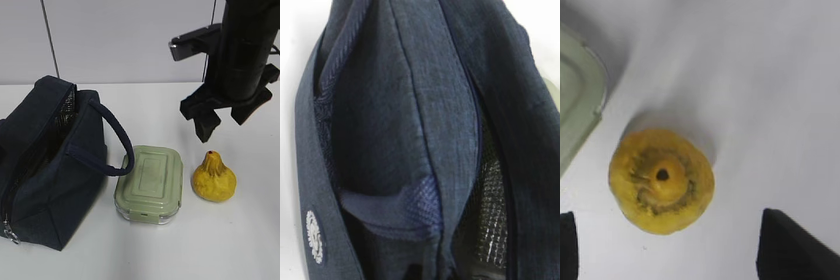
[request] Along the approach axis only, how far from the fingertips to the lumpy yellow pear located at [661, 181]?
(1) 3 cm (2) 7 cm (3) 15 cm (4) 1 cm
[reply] (2)
